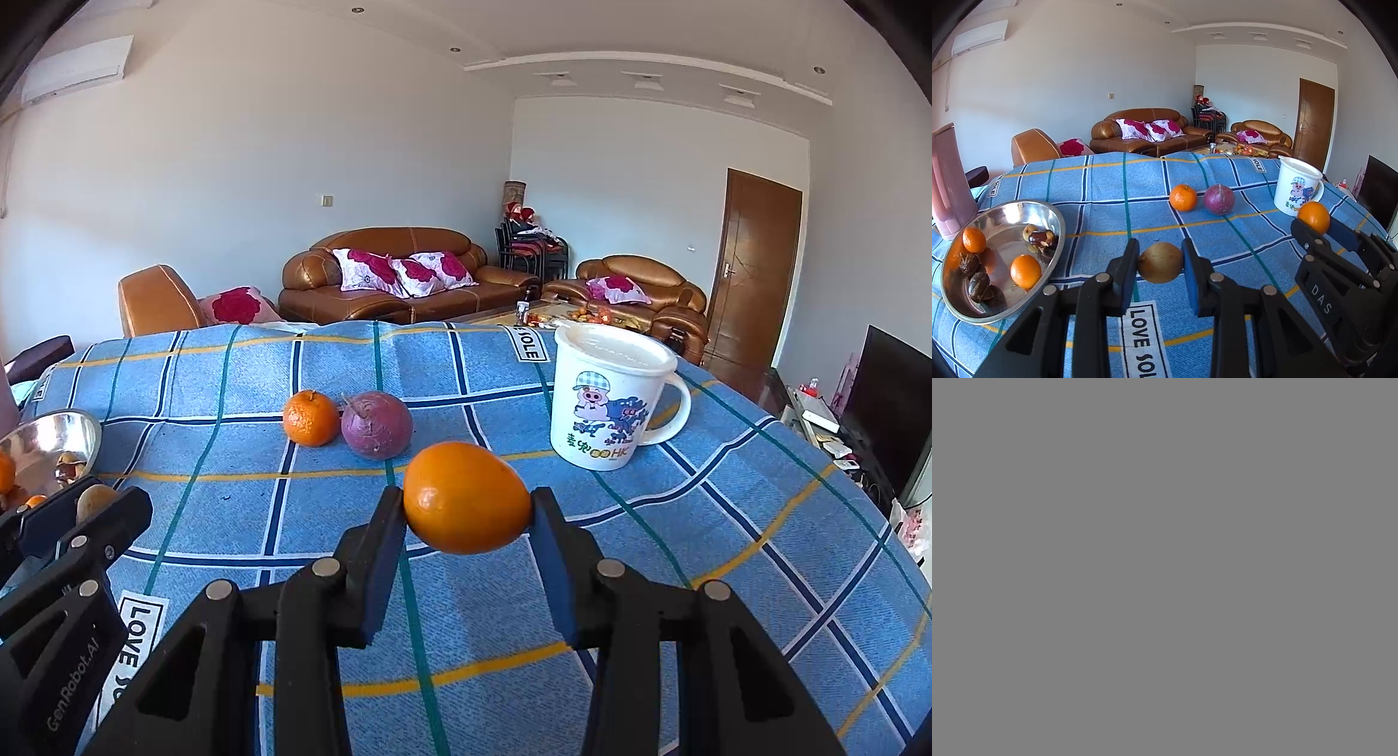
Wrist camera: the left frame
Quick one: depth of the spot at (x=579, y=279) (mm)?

3500 mm

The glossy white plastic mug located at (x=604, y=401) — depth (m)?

0.247 m

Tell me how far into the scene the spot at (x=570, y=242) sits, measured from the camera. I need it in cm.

393.1 cm

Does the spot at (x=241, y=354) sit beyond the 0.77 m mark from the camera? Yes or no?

No

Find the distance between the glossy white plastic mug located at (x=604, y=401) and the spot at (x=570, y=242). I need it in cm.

415.4 cm

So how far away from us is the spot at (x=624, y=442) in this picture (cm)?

26.2 cm

